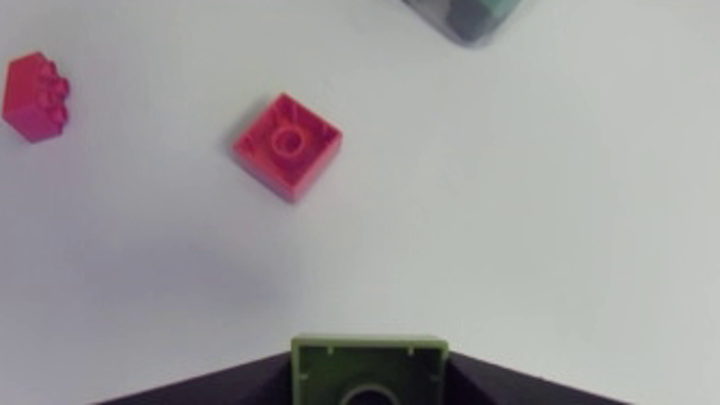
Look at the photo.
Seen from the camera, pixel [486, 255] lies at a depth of 20.8 centimetres.
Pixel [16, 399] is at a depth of 16.8 centimetres.
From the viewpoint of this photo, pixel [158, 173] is 20.6 centimetres away.
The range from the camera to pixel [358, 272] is 20.1 centimetres.
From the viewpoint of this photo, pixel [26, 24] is 22.6 centimetres away.
